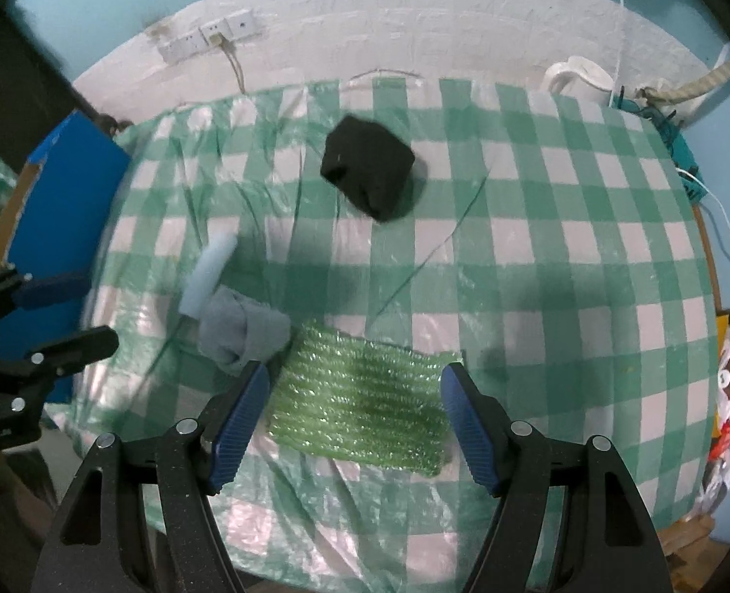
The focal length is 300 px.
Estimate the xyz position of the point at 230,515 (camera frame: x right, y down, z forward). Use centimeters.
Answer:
(-8.7, 14.7, 14.7)

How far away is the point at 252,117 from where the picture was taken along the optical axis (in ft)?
0.773

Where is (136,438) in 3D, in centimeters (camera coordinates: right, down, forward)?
(-18.3, 11.7, 17.1)

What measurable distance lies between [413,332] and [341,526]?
0.430 feet

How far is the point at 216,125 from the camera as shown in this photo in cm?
23.9

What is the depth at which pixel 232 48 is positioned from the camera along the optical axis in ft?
1.845

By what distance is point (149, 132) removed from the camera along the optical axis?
0.262 metres

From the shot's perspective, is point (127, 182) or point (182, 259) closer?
point (182, 259)

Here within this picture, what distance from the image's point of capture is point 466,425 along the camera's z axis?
0.290 feet

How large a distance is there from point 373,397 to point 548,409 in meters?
0.116

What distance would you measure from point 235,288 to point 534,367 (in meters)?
0.214

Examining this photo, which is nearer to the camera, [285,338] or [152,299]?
[285,338]

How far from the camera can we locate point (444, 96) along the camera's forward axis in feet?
0.699

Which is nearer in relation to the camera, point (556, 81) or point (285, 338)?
point (285, 338)

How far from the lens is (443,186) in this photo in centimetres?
21.0

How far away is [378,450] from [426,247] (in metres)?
0.134

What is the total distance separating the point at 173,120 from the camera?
9.62 inches
